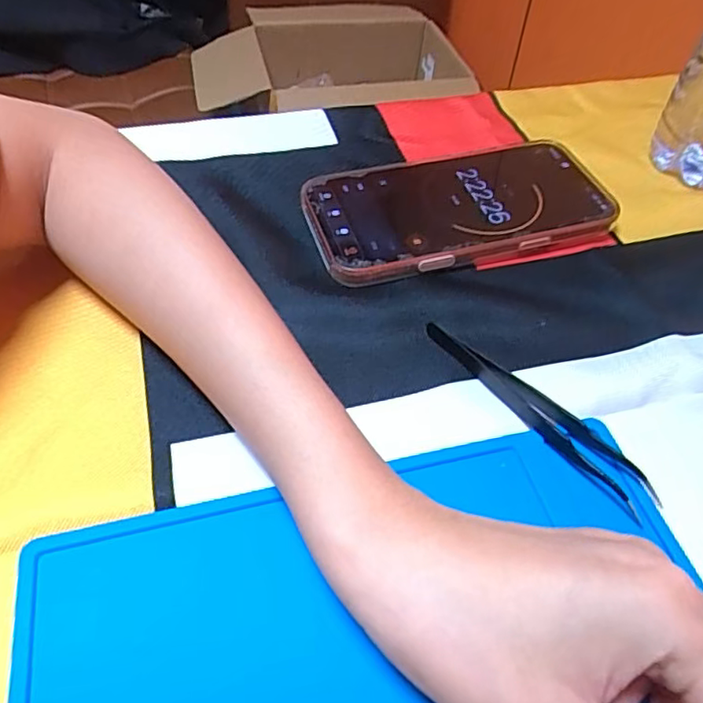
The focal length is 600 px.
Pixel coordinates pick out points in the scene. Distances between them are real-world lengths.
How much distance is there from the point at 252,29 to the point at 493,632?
945mm

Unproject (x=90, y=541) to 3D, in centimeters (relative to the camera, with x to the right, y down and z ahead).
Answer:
(-9.2, 6.7, 21.3)

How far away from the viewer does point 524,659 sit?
0.500ft

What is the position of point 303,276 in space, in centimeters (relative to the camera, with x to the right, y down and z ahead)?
(-2.4, -3.7, 29.9)

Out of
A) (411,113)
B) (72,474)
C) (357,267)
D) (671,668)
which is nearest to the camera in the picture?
(671,668)

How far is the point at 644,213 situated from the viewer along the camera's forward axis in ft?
1.13

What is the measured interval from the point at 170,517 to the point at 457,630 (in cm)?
11.3

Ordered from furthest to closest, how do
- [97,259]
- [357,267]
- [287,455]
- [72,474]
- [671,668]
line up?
[357,267]
[97,259]
[72,474]
[287,455]
[671,668]

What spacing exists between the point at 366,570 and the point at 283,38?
0.97 metres

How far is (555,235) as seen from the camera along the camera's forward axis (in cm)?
31.7

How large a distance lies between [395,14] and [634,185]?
75.7cm

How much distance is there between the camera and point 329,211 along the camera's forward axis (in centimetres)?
32.2

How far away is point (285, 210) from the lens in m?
0.34

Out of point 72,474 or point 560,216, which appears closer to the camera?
point 72,474

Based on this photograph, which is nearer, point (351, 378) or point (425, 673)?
point (425, 673)

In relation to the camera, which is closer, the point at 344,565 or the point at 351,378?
the point at 344,565

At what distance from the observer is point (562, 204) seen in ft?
1.08

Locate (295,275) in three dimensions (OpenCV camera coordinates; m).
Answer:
(-0.028, -0.038, 0.299)

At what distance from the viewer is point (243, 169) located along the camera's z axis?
366 millimetres

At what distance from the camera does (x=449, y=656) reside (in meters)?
0.15

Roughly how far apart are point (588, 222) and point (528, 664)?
9.44 inches

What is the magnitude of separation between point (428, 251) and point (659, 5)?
1.16m

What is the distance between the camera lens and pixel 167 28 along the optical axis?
1.13 m
